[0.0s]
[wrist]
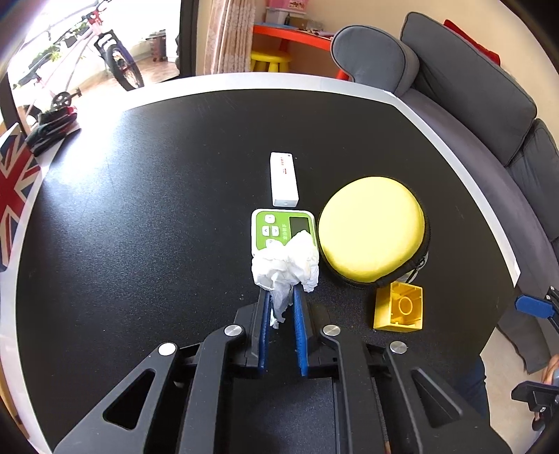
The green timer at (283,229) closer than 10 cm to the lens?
no

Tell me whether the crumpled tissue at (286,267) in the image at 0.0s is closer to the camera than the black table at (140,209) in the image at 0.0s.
yes

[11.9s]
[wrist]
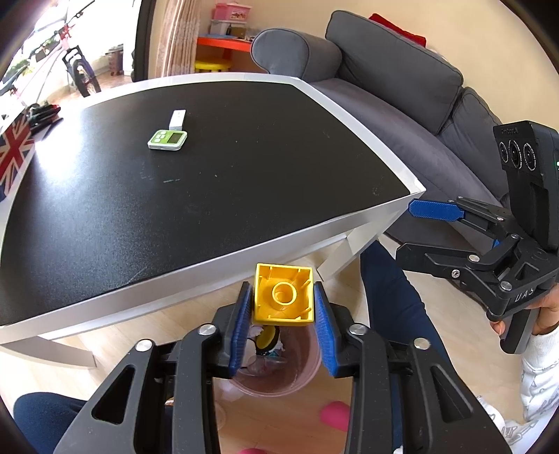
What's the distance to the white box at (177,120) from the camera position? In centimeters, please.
25.5 cm

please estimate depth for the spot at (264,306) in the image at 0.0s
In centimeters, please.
9.7 cm

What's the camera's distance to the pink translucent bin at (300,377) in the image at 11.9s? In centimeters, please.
36.6 cm

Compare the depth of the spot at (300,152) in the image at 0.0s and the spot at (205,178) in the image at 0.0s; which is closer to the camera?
the spot at (205,178) in the image at 0.0s

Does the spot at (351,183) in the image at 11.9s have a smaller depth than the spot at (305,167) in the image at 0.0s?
no

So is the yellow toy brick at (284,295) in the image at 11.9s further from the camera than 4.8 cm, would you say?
yes

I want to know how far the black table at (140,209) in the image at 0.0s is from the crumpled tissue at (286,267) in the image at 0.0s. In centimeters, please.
13.1 cm

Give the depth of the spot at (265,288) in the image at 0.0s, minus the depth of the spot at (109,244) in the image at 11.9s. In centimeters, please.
-4.1 cm

